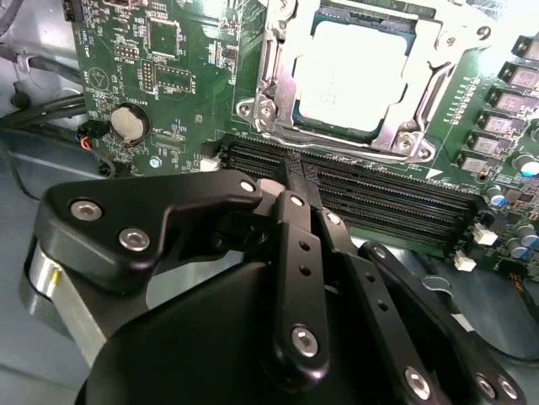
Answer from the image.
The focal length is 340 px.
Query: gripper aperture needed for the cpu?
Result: 4.8 cm
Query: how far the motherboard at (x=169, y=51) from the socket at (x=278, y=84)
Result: 5.9 cm
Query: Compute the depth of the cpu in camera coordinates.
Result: 14.7 cm
